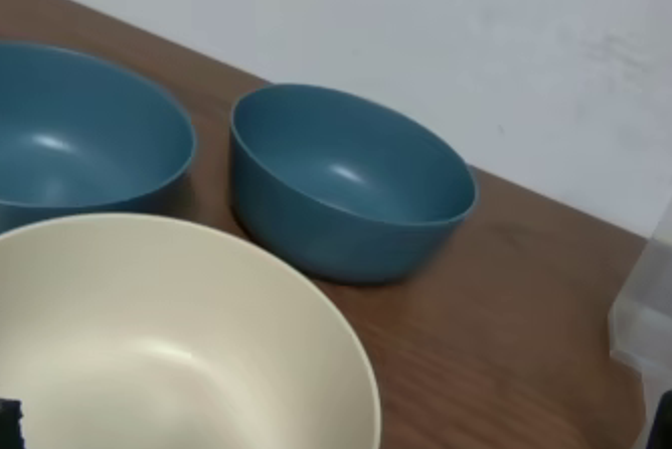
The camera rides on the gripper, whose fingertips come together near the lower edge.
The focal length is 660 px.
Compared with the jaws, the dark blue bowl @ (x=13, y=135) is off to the left.
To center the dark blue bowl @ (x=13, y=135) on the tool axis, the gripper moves 19.6 cm left and 7.3 cm down.
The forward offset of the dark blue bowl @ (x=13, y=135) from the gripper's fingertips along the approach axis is 31.5 cm.
